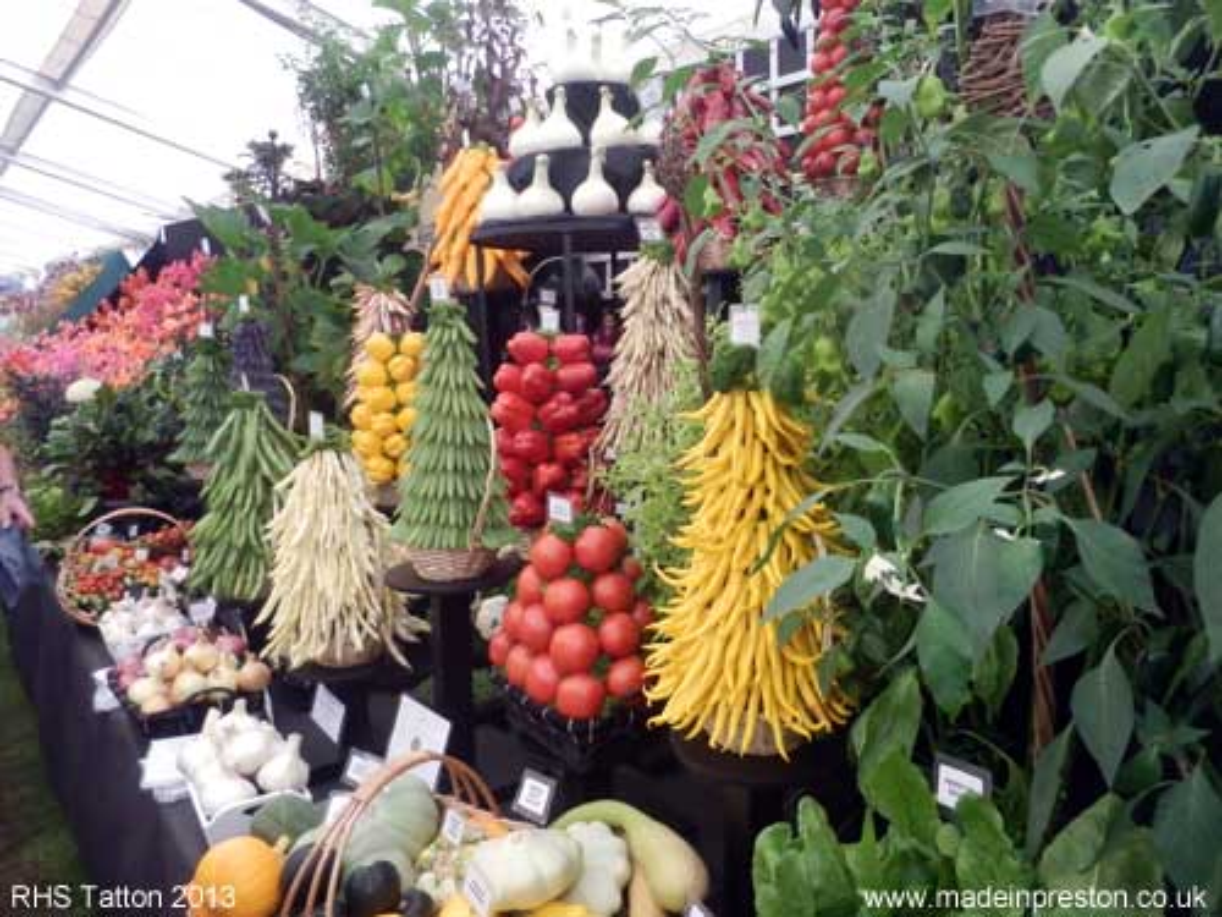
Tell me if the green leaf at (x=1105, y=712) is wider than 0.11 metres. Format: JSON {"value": false}
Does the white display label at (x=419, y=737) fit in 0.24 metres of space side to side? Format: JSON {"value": true}
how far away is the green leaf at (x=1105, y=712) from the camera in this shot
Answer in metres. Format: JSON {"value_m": 1.3}
